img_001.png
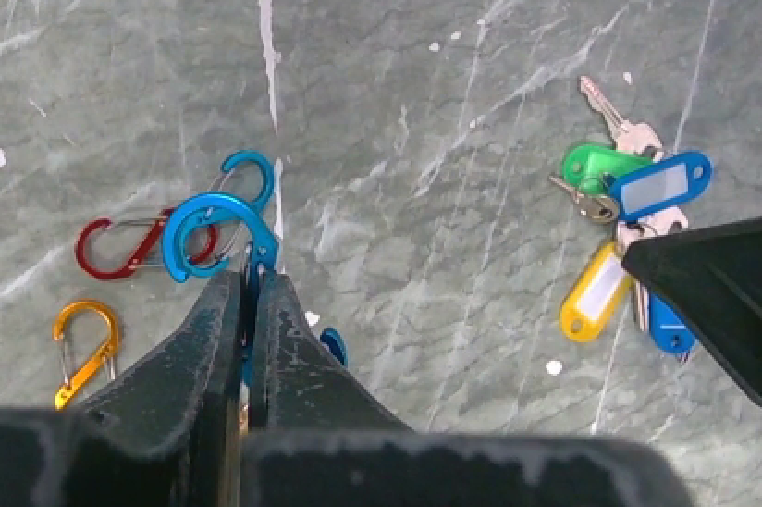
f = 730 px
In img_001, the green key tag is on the right.
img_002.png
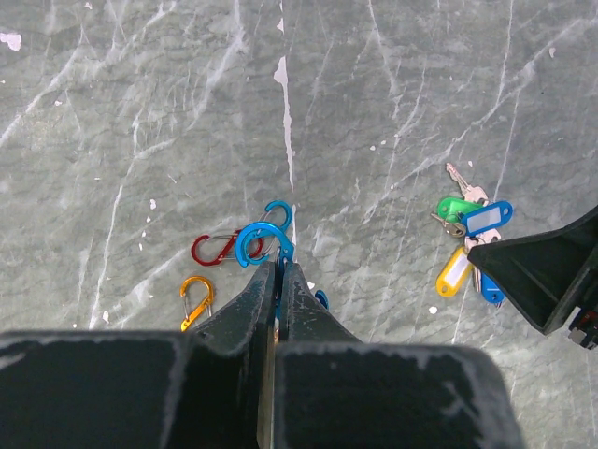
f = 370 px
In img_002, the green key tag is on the right.
